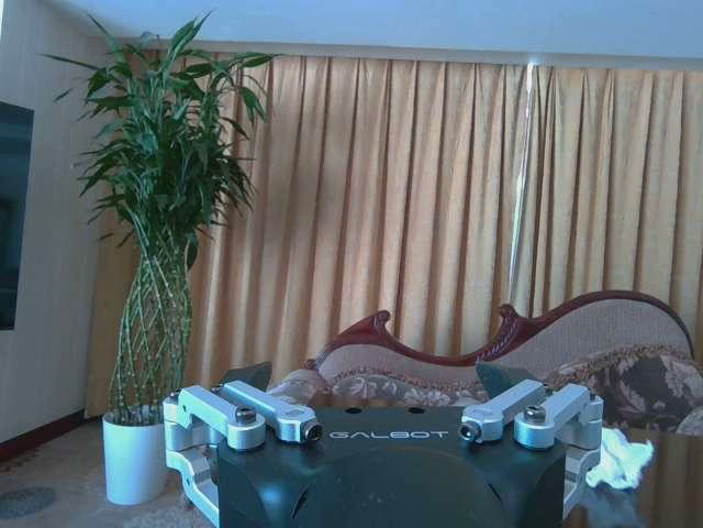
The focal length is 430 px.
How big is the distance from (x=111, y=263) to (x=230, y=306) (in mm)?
782

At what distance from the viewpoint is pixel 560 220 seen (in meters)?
2.492

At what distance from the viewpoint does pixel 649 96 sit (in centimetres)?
247.5

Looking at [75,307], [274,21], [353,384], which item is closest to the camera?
[353,384]

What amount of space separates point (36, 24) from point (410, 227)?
2.157m

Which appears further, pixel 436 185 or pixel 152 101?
pixel 436 185

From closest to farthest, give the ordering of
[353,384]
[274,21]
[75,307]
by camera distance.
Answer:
1. [353,384]
2. [274,21]
3. [75,307]

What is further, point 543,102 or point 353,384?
point 543,102

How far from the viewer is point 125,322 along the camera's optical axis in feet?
6.106

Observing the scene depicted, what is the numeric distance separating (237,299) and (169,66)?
4.282 ft

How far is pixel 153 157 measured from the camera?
183.5 centimetres

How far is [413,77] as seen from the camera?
2561 millimetres

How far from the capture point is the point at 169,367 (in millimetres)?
2021

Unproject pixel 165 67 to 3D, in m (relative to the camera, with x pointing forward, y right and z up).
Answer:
(1.831, -0.801, 0.863)

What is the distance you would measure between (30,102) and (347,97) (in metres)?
1.644

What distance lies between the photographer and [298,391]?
5.311 feet

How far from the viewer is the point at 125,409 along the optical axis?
1.904 meters

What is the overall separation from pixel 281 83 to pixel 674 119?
2.302 m

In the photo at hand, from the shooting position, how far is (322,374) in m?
1.926

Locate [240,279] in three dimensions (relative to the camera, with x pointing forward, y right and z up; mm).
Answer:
(2610, -683, -59)

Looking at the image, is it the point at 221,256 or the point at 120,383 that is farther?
the point at 221,256

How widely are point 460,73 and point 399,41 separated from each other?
48.6cm

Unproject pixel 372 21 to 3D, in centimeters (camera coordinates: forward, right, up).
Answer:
(208.9, 9.6, 120.8)
